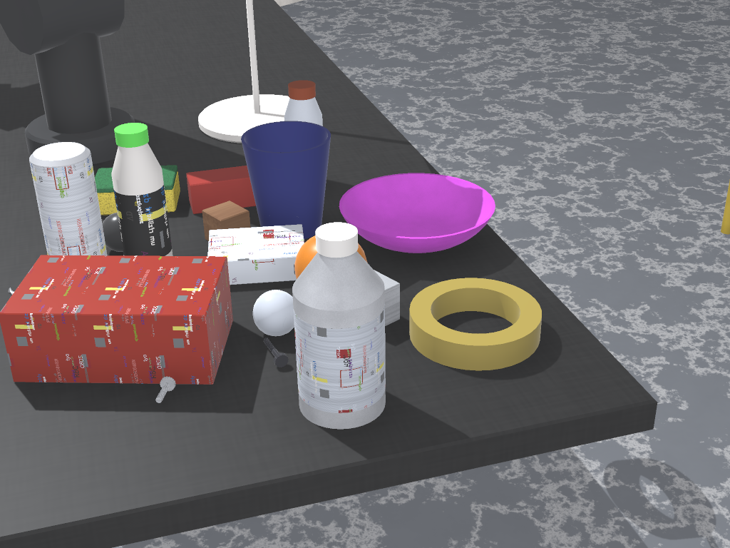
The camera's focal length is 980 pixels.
Depth of the box near x=119, y=320 from the viewer? (Unit: cm) Round it. Answer in JSON.
=> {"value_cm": 76}
From the camera's point of view, which is nearer: the bolt near x=165, y=387 or the block near x=219, y=188? Answer in JSON.
=> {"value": "bolt"}
camera to the spot at pixel x=614, y=70 distance pls
(Unit: cm) Round it. Answer in JSON.
=> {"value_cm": 374}
How much is the distance from the block near x=219, y=188 to the bolt near x=165, y=387? (Unit: cm) Round it. Answer in JSON.
=> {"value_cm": 34}
Estimate the distance between the camera and the spot at pixel x=202, y=185. (Unit: cm) Round it. Answer in JSON.
=> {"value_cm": 106}
